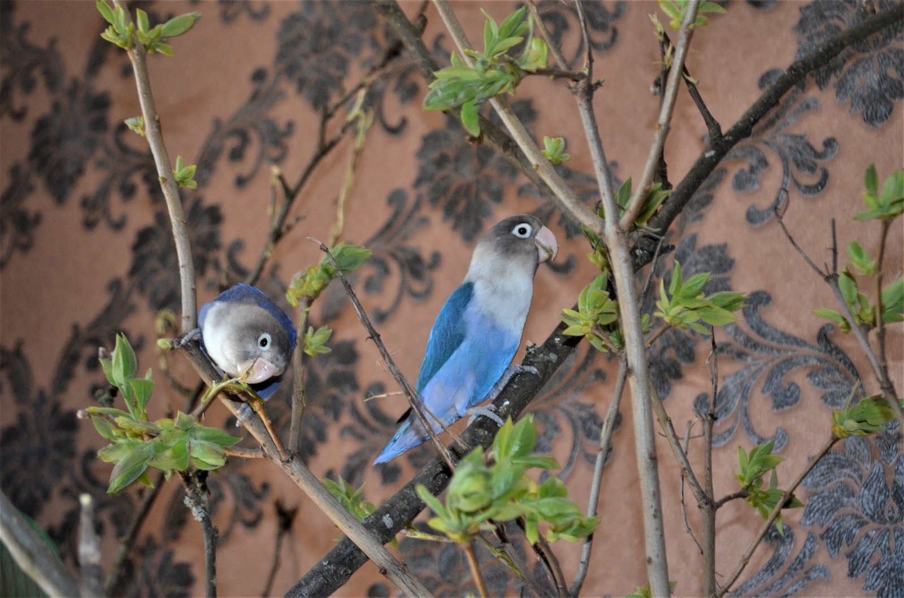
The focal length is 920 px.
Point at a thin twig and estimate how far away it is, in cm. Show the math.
Pixel: (391, 361)
Endpoints: (309, 236), (454, 470)
Size in pixels = √((454 - 309)² + (470 - 236)²) = 275 px
Real size ≈ 11.8 cm
Distance = focal length × real size / size in pixels = 920 × 11.8 / 275 = 39.5 cm
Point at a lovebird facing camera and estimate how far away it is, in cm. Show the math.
Pixel: (478, 327)
Endpoints: (381, 462), (536, 218)
Size in pixels = √((536 - 381)² + (462 - 218)²) = 289 px
Real size ≈ 16.5 cm
Distance = focal length × real size / size in pixels = 920 × 16.5 / 289 = 52.5 cm
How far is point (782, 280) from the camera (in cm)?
68.9
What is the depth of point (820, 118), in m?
0.700
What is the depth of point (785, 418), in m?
0.666
